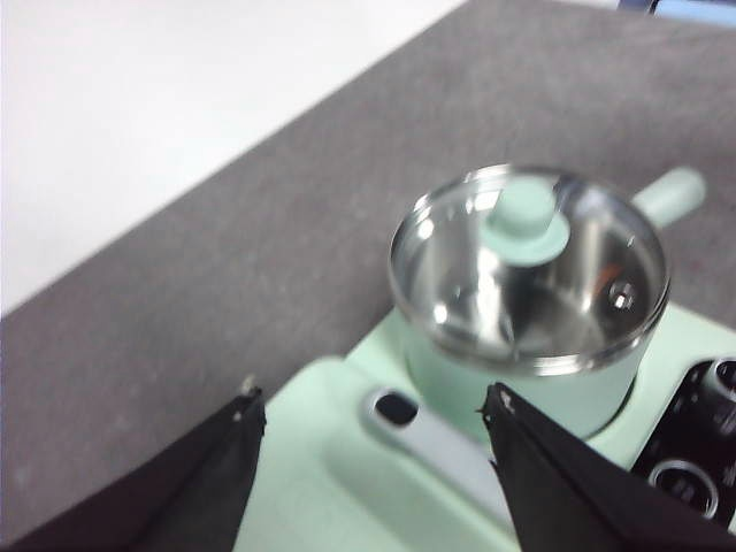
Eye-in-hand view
[request] After turning the image 90 degrees clockwise, is the lid seen at x=504, y=253 above or below the knob seen at x=717, y=405?
A: below B: above
[reply] B
[request] Which way would a fan aimed from the lid seen at x=504, y=253 at the knob seen at x=717, y=405 push the air, right or left as seen by the camera?
A: left B: right
[reply] B
